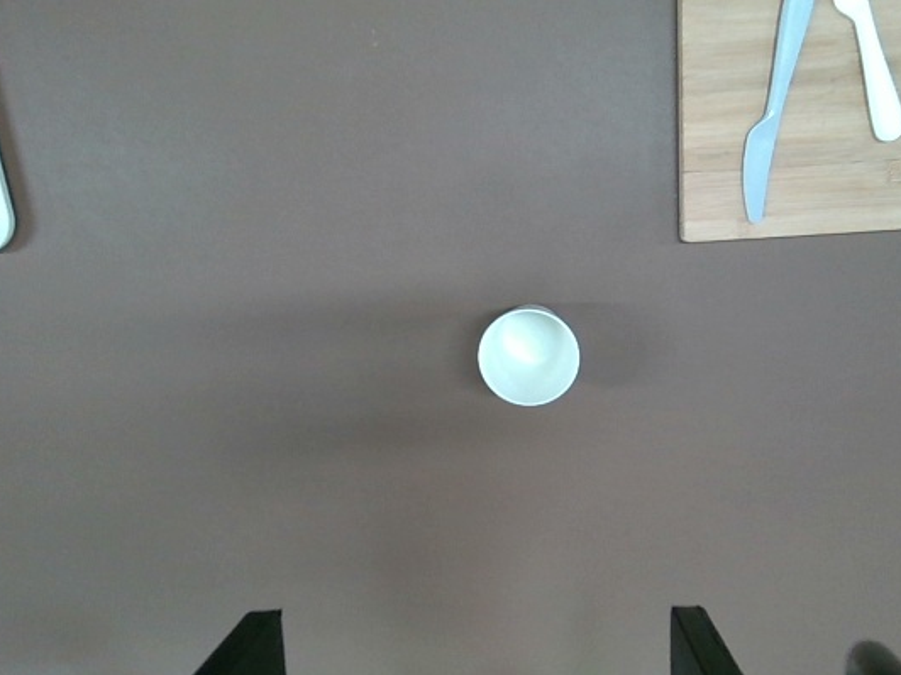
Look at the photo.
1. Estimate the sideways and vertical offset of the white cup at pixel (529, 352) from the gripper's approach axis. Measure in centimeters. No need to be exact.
right: 2 centimeters and up: 4 centimeters
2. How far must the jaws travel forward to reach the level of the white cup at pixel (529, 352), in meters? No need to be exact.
0.41 meters
